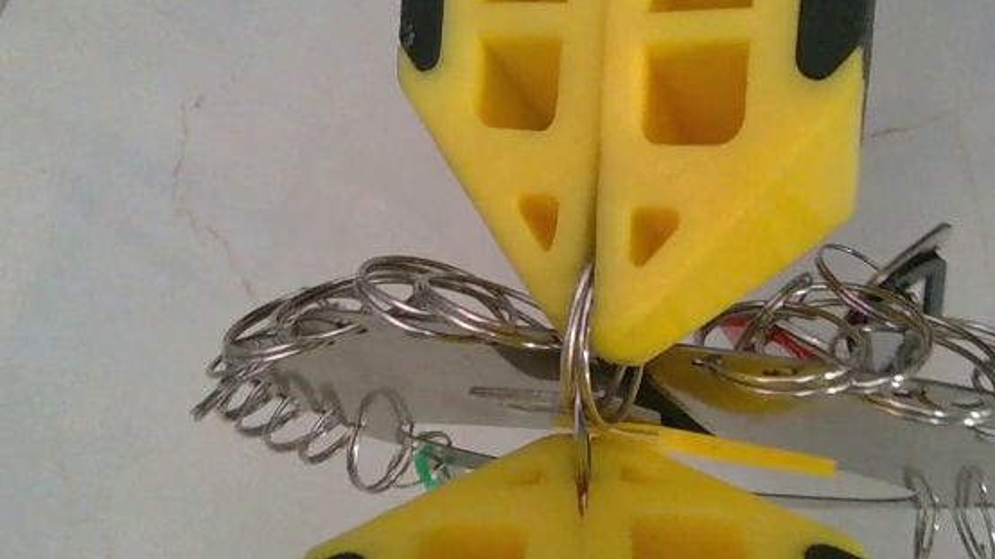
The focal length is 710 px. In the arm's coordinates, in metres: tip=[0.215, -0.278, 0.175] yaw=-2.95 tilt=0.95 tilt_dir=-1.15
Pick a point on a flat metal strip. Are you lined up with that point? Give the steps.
Flat metal strip: at (503, 390)
Where the gripper would land if it went straight down: (741, 529)
Offset right in the picture ≈ -0.015 m
Offset up in the picture ≈ 0.013 m
Picture right, in the arm's axes = (cos(yaw), sin(yaw)) = (cos(-2.95), sin(-2.95)) = (-0.982, -0.190)
Picture up, in the arm's axes = (-sin(yaw), cos(yaw)) = (0.190, -0.982)
Move = offset right * picture right + offset up * picture up = -0.015 * (-0.982, -0.190) + 0.013 * (0.190, -0.982) = (0.017, -0.010) m
Goal = tip + move = (0.215, -0.278) + (0.017, -0.010) = (0.232, -0.288) m
Distance to move = sqrt(0.017^2 + (-0.010)^2) = 0.01972 m
Lined up (within 0.02 m)? 0.01972 < 0.02, so yes
